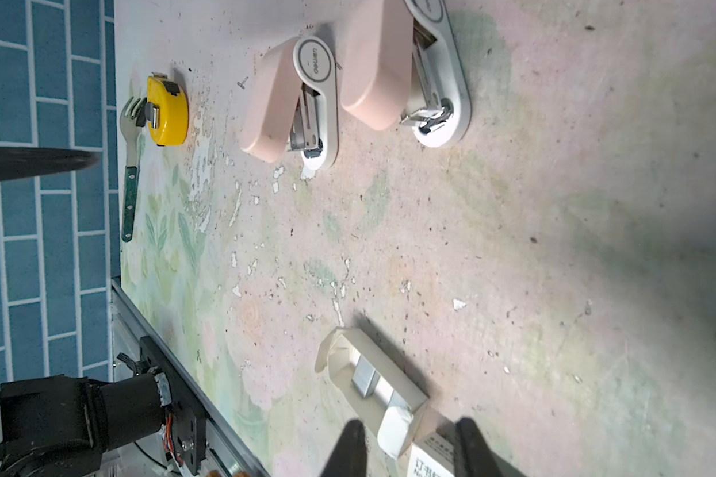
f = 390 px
Looking at this photo, what's the depth of the stapler near (404,73)? Answer in a sentence.
That's 0.137 meters.
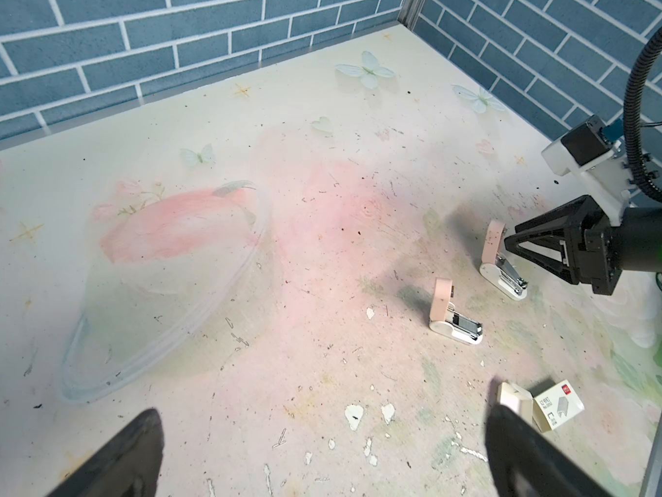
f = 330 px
Looking at this photo, what's the depth of the box near (557,404)? Answer in a sentence.
That's 0.348 meters.
